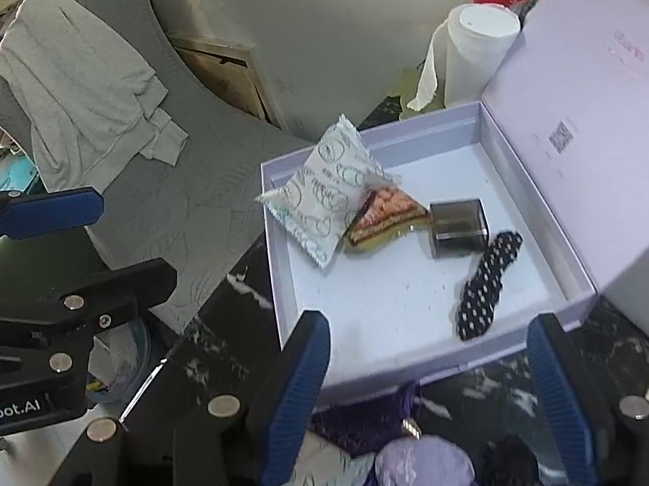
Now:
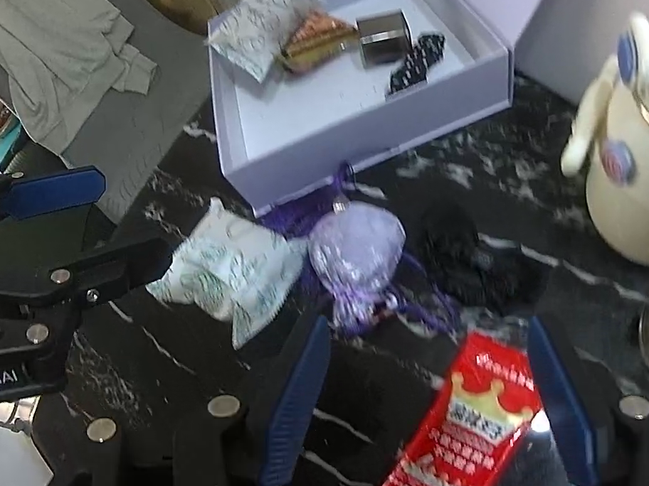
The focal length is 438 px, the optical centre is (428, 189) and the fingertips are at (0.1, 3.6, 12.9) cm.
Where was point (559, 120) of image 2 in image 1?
[624, 345]
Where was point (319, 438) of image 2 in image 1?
out of view
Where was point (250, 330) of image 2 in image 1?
out of view
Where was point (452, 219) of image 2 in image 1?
[516, 454]
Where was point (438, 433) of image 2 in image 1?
out of view
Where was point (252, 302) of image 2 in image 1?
out of view
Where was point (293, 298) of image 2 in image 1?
out of view
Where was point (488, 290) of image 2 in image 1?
out of view
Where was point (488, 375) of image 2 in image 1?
out of view
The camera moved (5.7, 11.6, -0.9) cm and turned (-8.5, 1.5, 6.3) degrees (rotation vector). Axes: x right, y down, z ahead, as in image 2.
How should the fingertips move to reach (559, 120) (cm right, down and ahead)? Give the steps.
Match in image 1: (624, 345)
Lens distortion: too large to triangulate
Estimated depth ≈ 33.8 cm
Right of the camera ≈ 10.6 cm
Down from the camera ≈ -5.6 cm
From the fingertips = (right, down, depth) - fingertips = (10.6, -5.6, 33.8) - (0.1, 3.6, 12.9) = (10.5, -9.2, 20.9) cm
If I closed now, would that point be between the fingertips? no
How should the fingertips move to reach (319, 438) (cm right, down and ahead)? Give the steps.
Match in image 1: out of view, so can't triangulate
Estimated depth ≈ 23.6 cm
Right of the camera ≈ -6.8 cm
Down from the camera ≈ 15.6 cm
From the fingertips = (right, down, depth) - fingertips = (-6.8, 15.6, 23.6) - (0.1, 3.6, 12.9) = (-6.9, 12.0, 10.7) cm
If I closed now, would that point be between the fingertips? no
